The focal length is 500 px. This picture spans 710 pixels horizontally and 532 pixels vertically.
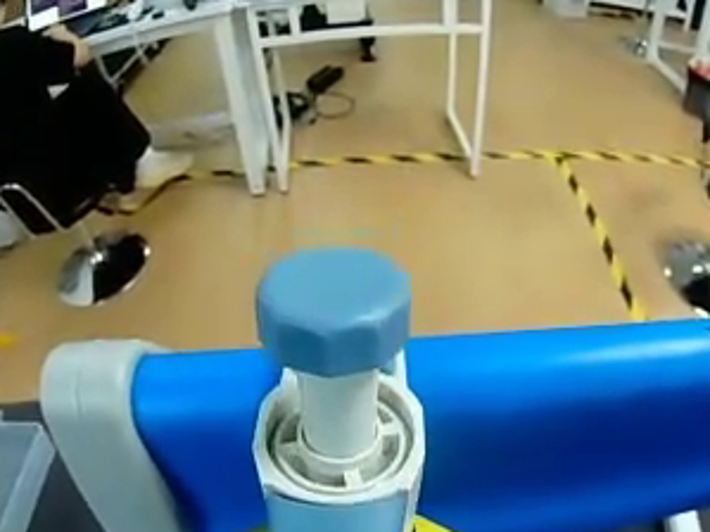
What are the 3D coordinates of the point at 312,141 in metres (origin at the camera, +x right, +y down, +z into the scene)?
(-0.178, -0.536, 2.110)

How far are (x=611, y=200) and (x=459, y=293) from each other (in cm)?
80.3

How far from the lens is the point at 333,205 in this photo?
1788 mm

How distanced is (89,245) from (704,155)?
2676 mm

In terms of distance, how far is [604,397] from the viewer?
0.09 m

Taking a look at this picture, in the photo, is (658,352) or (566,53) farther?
(566,53)

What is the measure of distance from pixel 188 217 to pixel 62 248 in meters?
0.55

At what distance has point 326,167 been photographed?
76.96 inches

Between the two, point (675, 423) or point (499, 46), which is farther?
point (499, 46)

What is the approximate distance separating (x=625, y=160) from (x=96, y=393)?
7.460 feet

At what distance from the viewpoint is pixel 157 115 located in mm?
2467

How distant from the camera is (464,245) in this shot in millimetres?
1599

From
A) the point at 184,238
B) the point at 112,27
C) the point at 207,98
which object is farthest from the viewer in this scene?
the point at 207,98

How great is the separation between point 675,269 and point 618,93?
4.511 ft

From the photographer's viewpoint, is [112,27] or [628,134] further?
[628,134]

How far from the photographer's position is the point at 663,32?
3.25m

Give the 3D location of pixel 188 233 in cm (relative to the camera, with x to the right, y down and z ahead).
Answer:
(-59.0, -12.4, 173.9)

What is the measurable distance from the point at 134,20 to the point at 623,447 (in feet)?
5.41

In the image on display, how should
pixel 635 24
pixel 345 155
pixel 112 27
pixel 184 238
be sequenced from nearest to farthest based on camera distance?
pixel 112 27 → pixel 184 238 → pixel 345 155 → pixel 635 24

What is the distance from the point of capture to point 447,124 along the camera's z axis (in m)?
2.15

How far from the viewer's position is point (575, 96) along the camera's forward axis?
2343 millimetres

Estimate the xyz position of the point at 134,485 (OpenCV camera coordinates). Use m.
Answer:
(-0.046, 0.045, 0.091)

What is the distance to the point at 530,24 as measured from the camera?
3.12m
